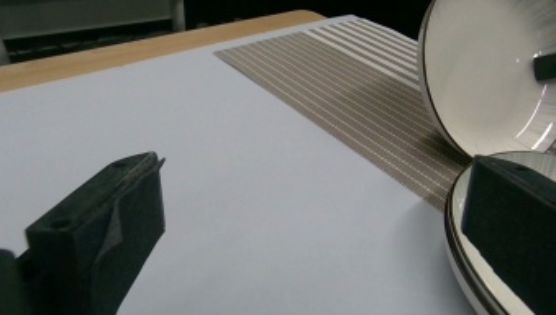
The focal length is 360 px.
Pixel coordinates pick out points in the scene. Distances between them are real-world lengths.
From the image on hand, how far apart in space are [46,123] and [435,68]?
32.8 centimetres

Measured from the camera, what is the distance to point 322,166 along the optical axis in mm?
286

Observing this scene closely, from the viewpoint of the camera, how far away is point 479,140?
31.5cm

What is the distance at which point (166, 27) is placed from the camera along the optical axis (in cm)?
168.5

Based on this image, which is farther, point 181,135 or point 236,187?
point 181,135

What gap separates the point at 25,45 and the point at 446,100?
162.9 cm

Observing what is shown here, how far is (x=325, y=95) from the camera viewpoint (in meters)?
0.371

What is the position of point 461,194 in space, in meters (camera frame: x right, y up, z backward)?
(0.117, -0.023, -0.225)

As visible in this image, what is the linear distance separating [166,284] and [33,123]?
0.193 m

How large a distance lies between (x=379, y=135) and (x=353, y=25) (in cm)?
28.9

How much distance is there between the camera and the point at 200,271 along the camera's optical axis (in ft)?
0.668

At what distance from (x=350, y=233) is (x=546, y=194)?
0.170m

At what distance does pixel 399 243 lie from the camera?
23.5 cm

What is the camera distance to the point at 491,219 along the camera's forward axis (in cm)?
8.5

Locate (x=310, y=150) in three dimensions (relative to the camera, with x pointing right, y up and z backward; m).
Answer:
(0.028, 0.006, -0.300)

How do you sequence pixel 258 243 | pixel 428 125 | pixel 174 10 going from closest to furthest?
pixel 258 243 → pixel 428 125 → pixel 174 10

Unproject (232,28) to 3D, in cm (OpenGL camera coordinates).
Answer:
(-6.8, 19.3, -53.0)

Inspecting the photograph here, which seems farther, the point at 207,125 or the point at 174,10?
the point at 174,10

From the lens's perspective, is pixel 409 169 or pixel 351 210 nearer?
pixel 351 210

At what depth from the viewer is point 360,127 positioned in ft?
1.098

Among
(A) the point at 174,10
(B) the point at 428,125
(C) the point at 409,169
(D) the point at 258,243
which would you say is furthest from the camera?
(A) the point at 174,10

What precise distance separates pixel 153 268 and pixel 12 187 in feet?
0.392

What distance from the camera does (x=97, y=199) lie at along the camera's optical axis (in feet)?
0.224
